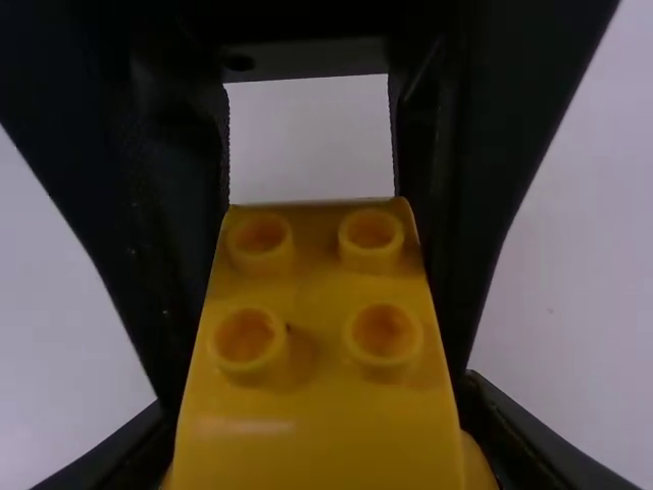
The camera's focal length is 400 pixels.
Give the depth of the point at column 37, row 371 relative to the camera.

It's about 11.4 centimeters away.

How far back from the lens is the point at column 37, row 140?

I'd say 4.8 centimeters.

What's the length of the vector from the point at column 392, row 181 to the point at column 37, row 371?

Approximately 13.4 centimeters.

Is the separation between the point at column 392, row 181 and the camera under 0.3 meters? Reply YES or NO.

YES

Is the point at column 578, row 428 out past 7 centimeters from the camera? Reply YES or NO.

YES

